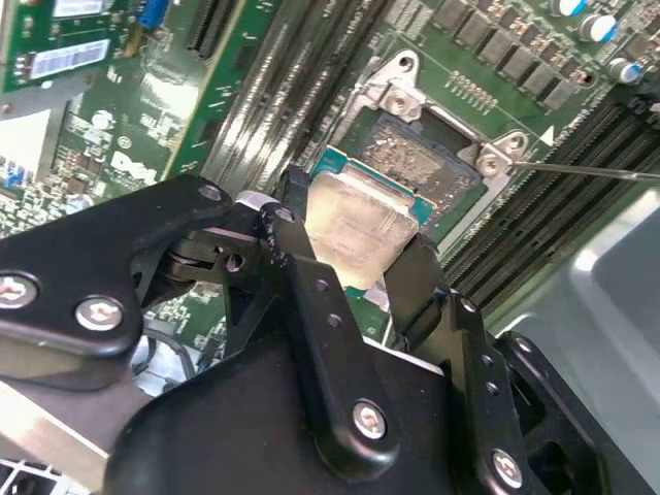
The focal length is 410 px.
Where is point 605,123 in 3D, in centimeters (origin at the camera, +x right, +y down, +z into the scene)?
(10.9, -4.8, 15.9)

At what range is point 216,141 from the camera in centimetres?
16.8

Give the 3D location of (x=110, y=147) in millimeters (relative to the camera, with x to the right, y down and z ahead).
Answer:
(-94, -42, 175)

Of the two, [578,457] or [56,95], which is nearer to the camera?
[578,457]

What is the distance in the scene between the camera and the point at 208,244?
0.329ft

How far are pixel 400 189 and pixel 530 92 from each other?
0.207 feet

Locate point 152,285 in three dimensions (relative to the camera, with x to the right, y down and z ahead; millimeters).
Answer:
(-40, 9, 94)

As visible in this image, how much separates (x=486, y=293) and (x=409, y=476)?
0.519ft

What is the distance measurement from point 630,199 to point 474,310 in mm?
116

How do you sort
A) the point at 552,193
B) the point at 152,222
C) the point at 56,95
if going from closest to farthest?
the point at 152,222
the point at 56,95
the point at 552,193

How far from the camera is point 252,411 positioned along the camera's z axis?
61 mm

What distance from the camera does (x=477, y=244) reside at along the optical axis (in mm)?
192

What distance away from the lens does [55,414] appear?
0.177 ft

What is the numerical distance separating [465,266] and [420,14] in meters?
0.112

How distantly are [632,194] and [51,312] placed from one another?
8.35 inches

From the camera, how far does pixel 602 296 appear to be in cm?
17.4

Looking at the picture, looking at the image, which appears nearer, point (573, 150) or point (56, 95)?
point (56, 95)

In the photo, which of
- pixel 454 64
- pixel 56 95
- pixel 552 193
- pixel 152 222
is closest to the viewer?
pixel 152 222

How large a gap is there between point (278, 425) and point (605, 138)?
0.169 meters

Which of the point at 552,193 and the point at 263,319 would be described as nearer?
the point at 263,319

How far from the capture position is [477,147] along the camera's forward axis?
0.544 feet

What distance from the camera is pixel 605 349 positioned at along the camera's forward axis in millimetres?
161

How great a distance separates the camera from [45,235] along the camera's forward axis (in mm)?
67
